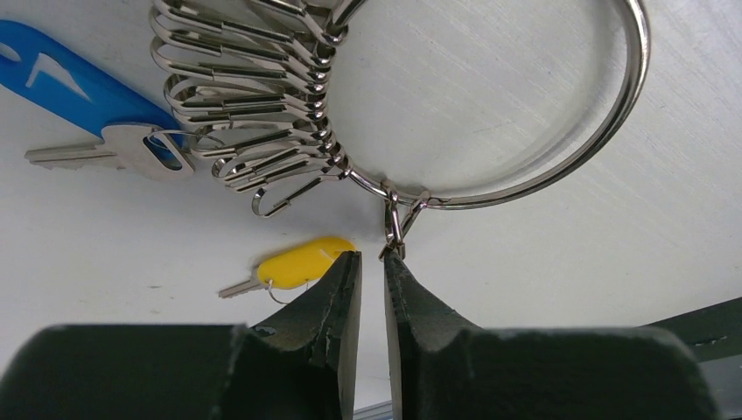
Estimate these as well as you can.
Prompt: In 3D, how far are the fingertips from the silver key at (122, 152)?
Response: 9.1 centimetres

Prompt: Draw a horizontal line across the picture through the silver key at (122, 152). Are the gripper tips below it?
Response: yes

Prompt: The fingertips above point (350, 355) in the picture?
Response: yes

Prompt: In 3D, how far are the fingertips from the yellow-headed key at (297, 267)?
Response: 4.0 centimetres

